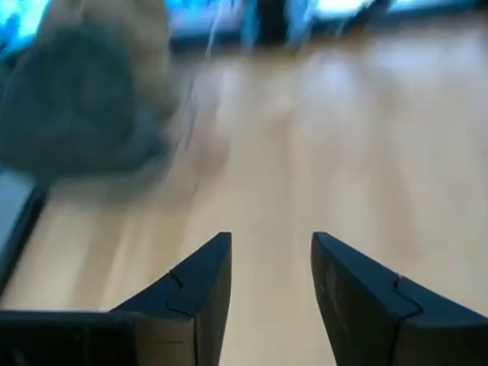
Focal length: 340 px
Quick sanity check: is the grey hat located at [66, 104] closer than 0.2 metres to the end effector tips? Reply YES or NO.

NO

